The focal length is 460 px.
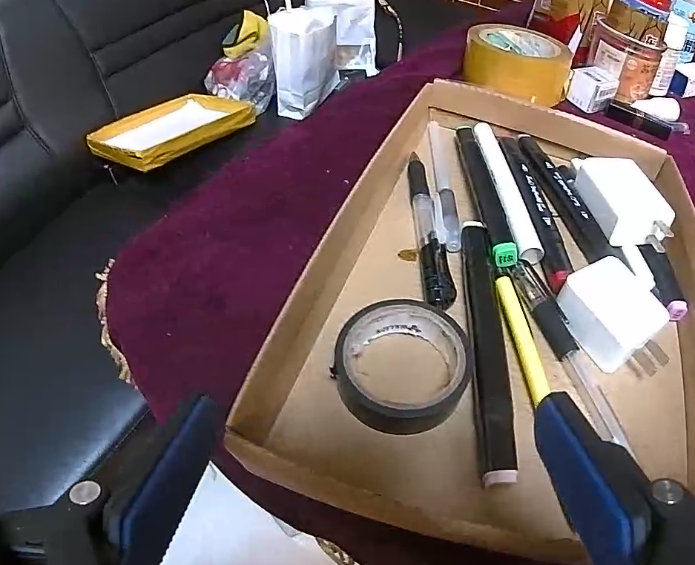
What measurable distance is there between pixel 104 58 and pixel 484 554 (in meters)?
1.070

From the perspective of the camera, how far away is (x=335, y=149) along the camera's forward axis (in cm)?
32.1

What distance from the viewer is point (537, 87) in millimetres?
365

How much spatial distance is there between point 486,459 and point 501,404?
24mm

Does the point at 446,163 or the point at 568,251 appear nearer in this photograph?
the point at 568,251

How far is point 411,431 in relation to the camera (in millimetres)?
177

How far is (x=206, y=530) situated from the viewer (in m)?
0.776

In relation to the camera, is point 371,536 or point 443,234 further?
point 443,234

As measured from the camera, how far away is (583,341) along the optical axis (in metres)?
0.201

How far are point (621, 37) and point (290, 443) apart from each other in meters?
0.457

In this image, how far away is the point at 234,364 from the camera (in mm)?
211

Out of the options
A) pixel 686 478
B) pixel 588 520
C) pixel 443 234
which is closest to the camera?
pixel 588 520

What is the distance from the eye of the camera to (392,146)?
27.1cm

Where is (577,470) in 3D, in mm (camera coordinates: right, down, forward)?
(46, 39, 79)

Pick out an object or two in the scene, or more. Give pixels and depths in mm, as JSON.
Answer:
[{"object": "yellow pencil", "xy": [521, 328], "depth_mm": 202}, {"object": "cardboard tray", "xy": [261, 432], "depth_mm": 172}, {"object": "long black marker", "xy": [489, 365], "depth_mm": 186}, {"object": "white marker", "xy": [502, 187], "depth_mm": 270}]

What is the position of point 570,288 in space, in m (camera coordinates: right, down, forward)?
(0.107, 0.003, 0.201)

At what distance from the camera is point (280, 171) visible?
30.5 centimetres

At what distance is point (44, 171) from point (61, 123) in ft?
0.344
